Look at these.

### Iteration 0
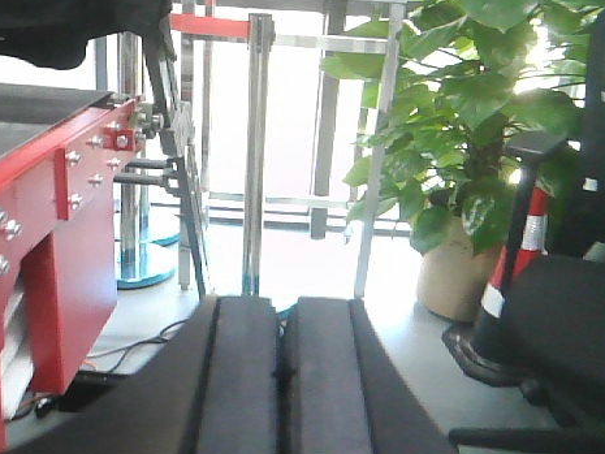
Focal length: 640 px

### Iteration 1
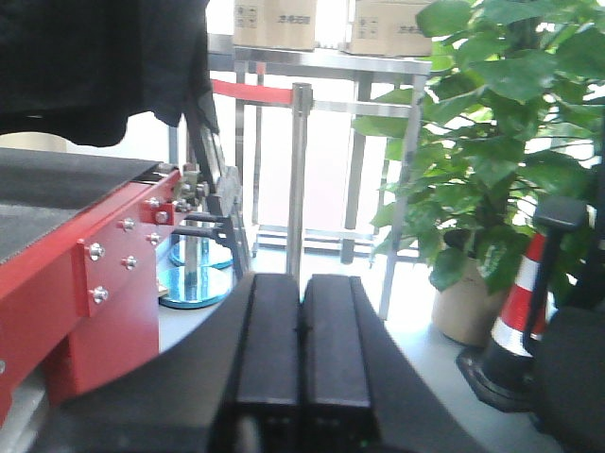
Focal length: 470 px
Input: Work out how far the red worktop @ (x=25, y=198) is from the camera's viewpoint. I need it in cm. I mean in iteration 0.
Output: about 60.3 centimeters
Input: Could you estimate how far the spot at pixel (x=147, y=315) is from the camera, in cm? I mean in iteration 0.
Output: about 185.3 centimeters
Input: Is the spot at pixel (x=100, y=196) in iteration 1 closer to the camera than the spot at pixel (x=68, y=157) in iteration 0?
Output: yes
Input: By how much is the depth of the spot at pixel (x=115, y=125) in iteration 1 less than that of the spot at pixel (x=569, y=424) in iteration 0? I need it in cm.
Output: 82.9 centimeters
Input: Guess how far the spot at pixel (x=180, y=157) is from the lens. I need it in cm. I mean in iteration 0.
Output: about 127.9 centimeters
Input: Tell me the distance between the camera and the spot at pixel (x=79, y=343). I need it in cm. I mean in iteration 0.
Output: about 85.2 centimeters
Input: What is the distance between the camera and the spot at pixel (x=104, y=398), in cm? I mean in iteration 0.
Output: about 8.4 centimeters
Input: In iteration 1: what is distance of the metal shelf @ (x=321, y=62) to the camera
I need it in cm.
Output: about 144.2 centimeters
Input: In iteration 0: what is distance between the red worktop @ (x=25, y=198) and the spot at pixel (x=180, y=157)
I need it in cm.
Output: about 68.6 centimeters
